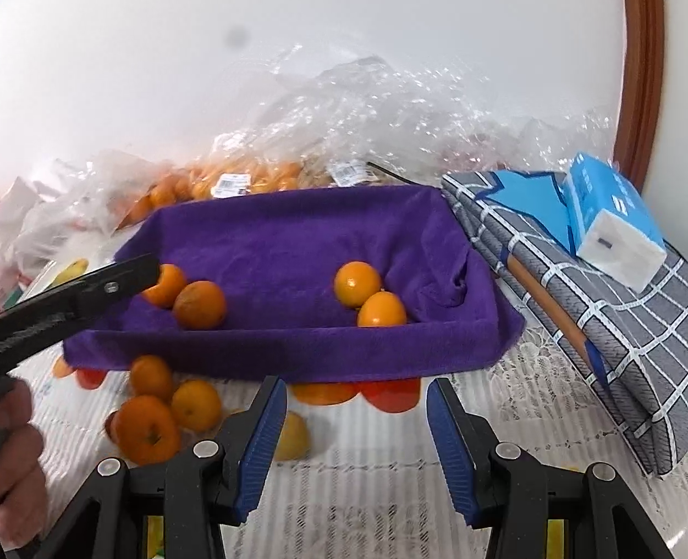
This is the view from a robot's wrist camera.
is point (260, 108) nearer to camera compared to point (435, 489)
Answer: No.
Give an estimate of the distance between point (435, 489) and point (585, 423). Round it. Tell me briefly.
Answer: It comes to 11 centimetres.
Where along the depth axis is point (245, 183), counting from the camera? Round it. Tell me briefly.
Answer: That's 42 centimetres.
